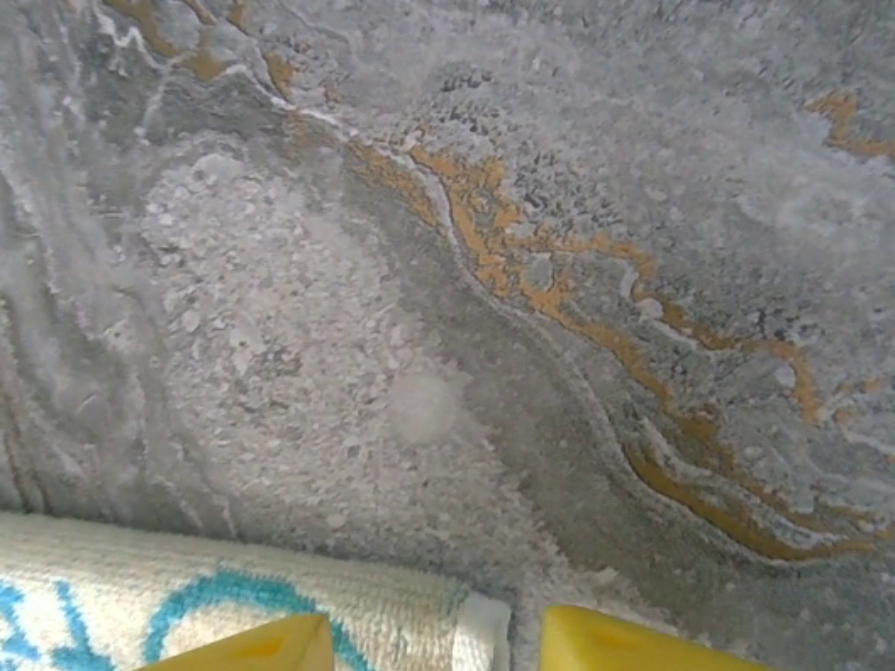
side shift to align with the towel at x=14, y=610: left by 8.8 cm
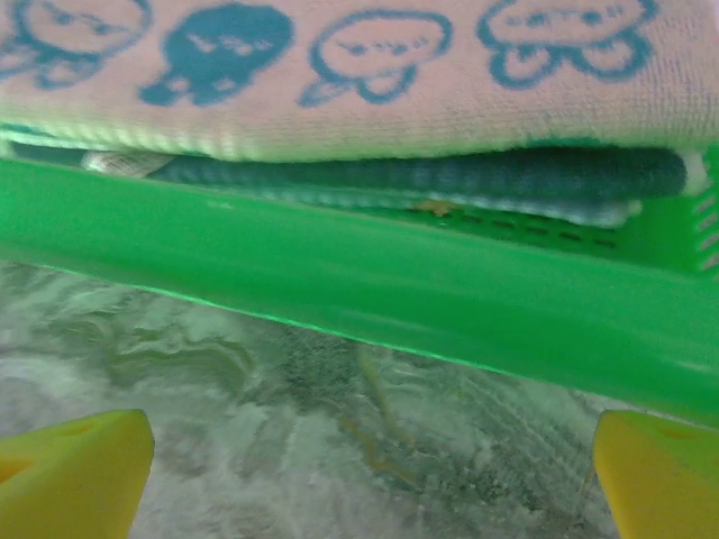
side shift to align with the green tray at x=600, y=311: right by 3.7 cm
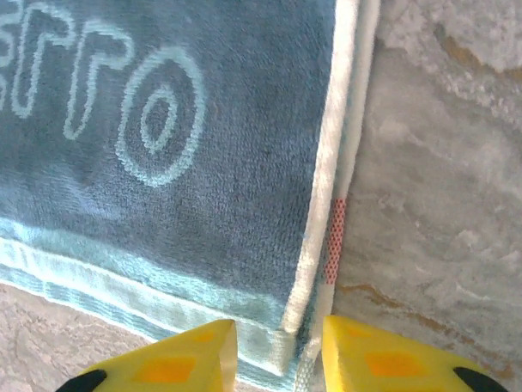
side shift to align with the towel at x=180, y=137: left by 3.5 cm
